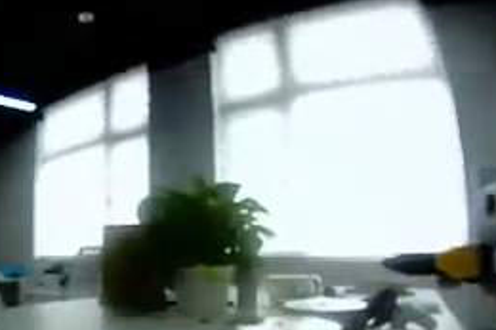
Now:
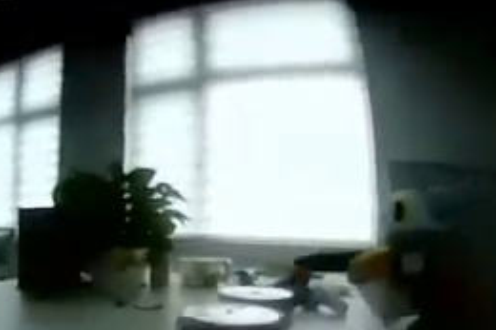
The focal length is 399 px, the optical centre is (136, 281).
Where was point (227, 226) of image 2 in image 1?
[320, 244]
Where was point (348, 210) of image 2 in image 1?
[441, 224]
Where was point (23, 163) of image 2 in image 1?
[115, 182]
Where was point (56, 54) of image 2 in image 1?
[141, 74]
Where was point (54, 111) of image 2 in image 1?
[143, 131]
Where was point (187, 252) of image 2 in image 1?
[278, 270]
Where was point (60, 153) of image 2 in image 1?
[150, 172]
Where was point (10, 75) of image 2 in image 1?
[97, 97]
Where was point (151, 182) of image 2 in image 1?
[236, 197]
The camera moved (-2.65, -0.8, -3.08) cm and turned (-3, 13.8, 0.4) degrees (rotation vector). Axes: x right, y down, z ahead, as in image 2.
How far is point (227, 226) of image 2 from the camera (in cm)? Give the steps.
Match in image 1: (320, 244)
Lens distortion: too large to triangulate
Depth by eye ≈ 254.8 cm
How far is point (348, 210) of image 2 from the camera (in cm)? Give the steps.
Match in image 1: (441, 224)
Lens distortion: too large to triangulate
Depth by eye ≈ 216.8 cm
